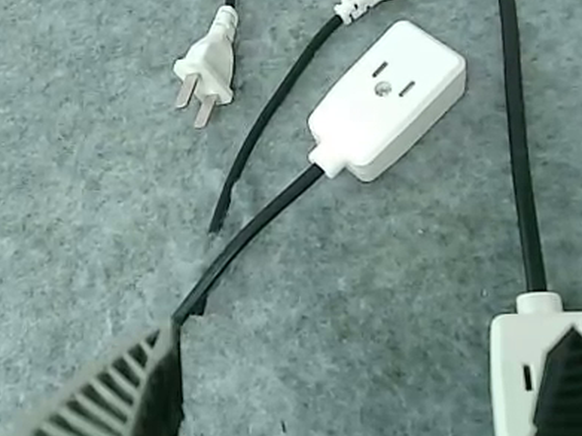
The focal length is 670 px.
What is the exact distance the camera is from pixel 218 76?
0.832 ft

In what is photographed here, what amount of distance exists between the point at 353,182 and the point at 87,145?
114mm

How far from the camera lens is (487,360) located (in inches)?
8.13

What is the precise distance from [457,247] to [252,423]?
8.7 centimetres

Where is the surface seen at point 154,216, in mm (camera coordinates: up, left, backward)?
(1, 52, -254)

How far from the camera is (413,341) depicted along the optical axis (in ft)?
0.702

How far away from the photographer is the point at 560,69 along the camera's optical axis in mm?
238

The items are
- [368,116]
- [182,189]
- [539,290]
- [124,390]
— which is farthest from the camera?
[182,189]

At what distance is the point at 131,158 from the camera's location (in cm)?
26.7

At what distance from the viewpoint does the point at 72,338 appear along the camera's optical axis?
24.2cm

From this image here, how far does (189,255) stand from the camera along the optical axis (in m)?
0.244

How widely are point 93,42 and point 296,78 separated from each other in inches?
3.95

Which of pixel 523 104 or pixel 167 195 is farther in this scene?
pixel 167 195

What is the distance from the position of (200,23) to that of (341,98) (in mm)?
89

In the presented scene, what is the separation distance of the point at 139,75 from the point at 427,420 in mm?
179

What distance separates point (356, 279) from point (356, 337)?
2.0 centimetres

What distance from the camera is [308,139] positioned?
0.823 ft

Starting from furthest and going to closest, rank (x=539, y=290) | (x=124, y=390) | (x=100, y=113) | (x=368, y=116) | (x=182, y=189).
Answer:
(x=100, y=113) > (x=182, y=189) > (x=368, y=116) > (x=539, y=290) > (x=124, y=390)

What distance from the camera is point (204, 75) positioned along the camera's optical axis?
0.826 feet

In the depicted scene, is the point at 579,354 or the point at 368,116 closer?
the point at 579,354

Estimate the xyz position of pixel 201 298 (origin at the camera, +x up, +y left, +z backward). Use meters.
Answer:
(-0.028, 0.031, -0.231)

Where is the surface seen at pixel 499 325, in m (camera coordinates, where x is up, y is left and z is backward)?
(-0.030, -0.058, -0.191)
